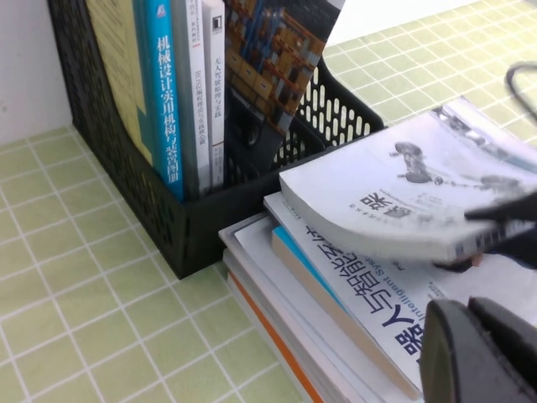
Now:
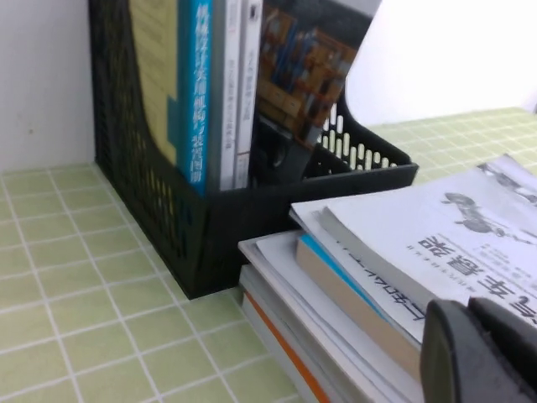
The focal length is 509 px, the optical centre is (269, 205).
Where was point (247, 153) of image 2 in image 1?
[221, 142]
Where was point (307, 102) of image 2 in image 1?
[277, 87]
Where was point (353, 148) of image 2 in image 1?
[329, 101]
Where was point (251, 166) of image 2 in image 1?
[226, 151]
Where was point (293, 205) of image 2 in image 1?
[266, 197]
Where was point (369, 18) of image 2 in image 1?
[337, 9]
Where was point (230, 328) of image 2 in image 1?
[218, 305]
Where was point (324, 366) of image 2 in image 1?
[299, 348]
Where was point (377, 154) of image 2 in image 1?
[351, 111]
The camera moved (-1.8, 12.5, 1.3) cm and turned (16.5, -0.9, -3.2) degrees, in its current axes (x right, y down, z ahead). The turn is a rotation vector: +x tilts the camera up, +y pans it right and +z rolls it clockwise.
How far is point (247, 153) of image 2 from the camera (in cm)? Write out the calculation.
Same point in image 1: (221, 142)
Lens distortion: small
Without the rotation = (221, 142) rotated by (-16.5, 0.9, 3.2) degrees = (228, 287)
Shift in y = 287 − 153 = 134 px
Pixels from centre = 287 − 205 = 82 px
Depth = (focal length × move down − pixels from centre × move ahead) ÷ shift = (509 × 12.5 − 82 × 1.3) ÷ 134 = (6362.5 − 106.6) ÷ 134 = 6255.9 ÷ 134 = 46.7 cm
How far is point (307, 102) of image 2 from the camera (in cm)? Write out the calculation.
Same point in image 1: (277, 87)
Lens distortion: small
Without the rotation = (277, 87) rotated by (-16.5, 0.9, 3.2) degrees = (287, 236)
Shift in y = 236 − 102 = 134 px
Pixels from centre = 236 − 205 = 31 px
Depth = (focal length × move down − pixels from centre × move ahead) ÷ shift = (509 × 12.5 − 31 × 1.3) ÷ 134 = (6362.5 − 40.3) ÷ 134 = 6322.2 ÷ 134 = 47.2 cm
